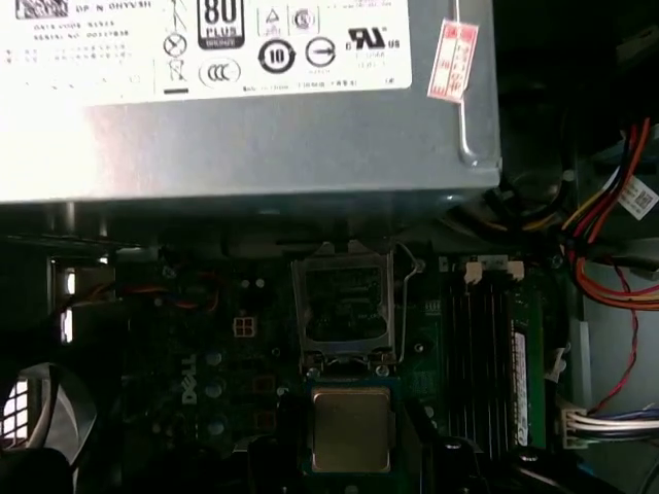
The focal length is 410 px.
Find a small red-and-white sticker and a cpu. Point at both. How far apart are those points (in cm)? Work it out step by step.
Small red-and-white sticker: pixel (455, 62), depth ≈ 7.5 cm
Cpu: pixel (350, 426), depth ≈ 15.0 cm
Offset in the image plane ≈ 10.1 cm
Depth offset = 15.0 - 7.5 = 7.5 cm
Straight-line distance = √(offset in the image plane² + depth offset²) = √(10.1² + 7.5²) = 12.6 cm
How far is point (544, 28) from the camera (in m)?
0.20
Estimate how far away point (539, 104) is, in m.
0.23
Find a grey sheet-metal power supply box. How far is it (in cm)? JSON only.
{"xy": [248, 144], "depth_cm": 7.5}
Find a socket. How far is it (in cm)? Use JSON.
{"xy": [342, 310], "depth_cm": 21.5}
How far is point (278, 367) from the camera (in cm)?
21.3
